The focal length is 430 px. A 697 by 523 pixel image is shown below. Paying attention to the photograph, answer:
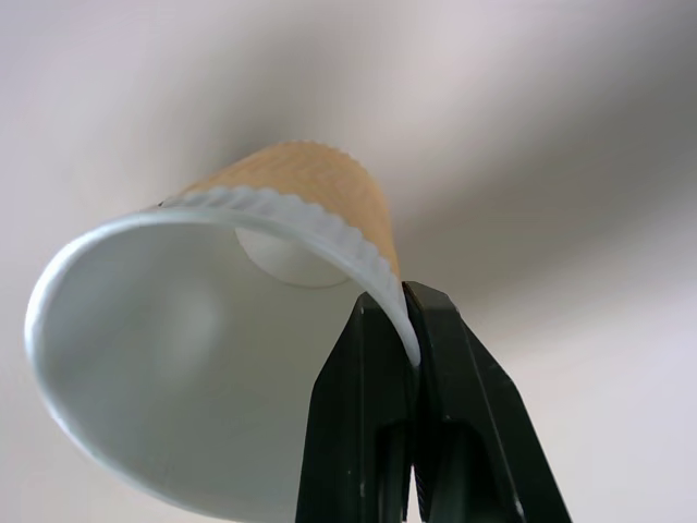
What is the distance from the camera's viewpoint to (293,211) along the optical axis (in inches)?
2.46

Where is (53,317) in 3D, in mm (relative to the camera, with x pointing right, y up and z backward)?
(-46, -8, -66)

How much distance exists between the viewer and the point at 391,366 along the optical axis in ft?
0.210

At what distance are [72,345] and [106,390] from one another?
0.035 feet

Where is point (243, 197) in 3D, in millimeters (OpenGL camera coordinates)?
(-15, 9, -61)

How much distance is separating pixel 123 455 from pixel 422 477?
0.051 meters

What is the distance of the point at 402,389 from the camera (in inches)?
2.42

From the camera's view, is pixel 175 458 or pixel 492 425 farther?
pixel 175 458

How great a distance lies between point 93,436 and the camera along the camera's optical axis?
0.072 metres

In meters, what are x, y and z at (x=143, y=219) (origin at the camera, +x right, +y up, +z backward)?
(-0.028, 0.006, -0.057)

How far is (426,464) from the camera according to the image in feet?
0.209

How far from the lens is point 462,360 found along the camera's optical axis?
0.213 ft

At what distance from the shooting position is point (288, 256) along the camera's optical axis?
14.0cm

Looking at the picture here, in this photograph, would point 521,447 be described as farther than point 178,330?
No

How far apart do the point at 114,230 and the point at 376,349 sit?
4.1 centimetres

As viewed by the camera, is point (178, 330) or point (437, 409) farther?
point (178, 330)

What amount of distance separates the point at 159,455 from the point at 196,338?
3.2cm

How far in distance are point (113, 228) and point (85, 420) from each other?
0.119ft

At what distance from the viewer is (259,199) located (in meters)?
0.062

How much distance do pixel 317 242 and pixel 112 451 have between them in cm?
5.2

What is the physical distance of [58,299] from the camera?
6.5 centimetres
